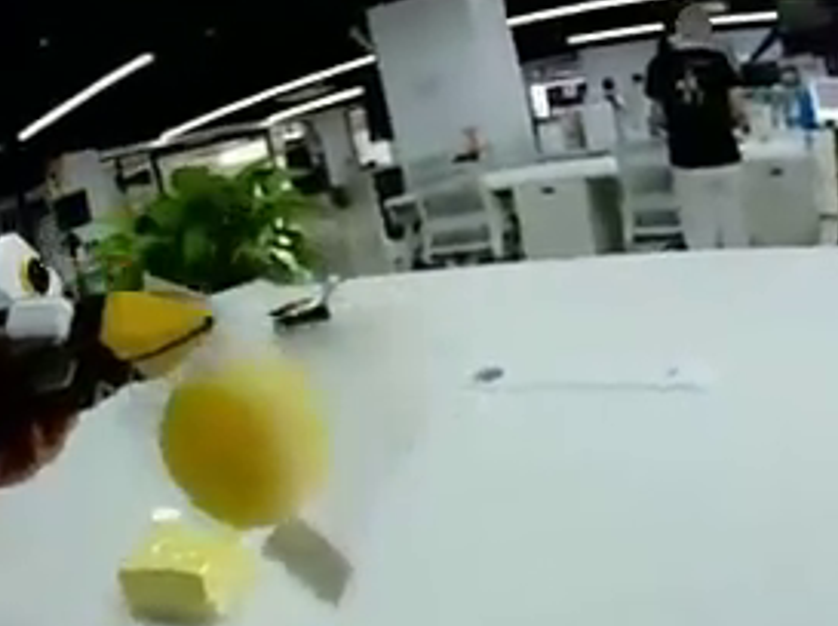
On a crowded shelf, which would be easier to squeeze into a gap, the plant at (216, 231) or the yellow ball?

The yellow ball.

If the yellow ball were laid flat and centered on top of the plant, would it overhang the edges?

No.

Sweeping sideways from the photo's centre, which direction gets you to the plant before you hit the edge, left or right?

Left.

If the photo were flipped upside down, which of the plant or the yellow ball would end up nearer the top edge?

The yellow ball.

